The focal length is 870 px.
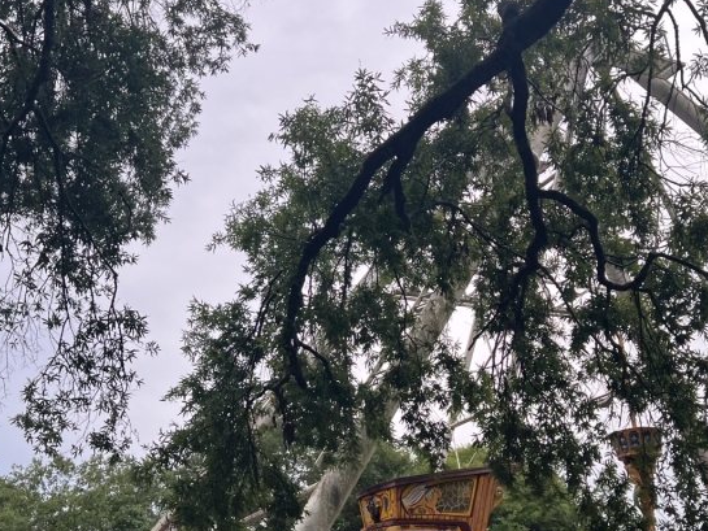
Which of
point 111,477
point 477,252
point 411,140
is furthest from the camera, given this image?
point 111,477

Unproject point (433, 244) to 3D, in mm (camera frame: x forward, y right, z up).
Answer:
(9093, 828, 208)

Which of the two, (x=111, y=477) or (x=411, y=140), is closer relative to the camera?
(x=411, y=140)

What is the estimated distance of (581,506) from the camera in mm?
8577

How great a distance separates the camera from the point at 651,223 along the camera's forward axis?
916 centimetres

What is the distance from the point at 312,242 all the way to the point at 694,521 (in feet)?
14.9

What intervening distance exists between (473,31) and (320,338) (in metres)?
3.61

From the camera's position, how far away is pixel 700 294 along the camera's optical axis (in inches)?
341

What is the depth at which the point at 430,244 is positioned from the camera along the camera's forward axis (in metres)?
9.10

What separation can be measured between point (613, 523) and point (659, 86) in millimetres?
7646

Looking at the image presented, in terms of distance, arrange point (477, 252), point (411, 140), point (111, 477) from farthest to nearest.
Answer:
point (111, 477)
point (477, 252)
point (411, 140)

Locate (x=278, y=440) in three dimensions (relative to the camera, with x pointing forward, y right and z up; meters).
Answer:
(12.58, -1.11, -2.58)

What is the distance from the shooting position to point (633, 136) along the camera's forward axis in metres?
8.65

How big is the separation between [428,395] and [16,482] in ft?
99.1

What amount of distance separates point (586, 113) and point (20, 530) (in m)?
29.2

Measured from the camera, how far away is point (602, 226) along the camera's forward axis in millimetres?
9391

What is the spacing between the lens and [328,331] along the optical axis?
8975 millimetres

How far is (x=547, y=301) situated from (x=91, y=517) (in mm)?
26927

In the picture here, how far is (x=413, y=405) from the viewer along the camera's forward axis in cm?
933

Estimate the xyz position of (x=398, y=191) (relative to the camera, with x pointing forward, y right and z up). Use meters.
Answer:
(8.27, 0.42, 0.69)

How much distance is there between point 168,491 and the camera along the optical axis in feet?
30.0

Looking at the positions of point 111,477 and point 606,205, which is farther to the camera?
point 111,477

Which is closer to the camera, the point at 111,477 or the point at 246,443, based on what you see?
the point at 246,443
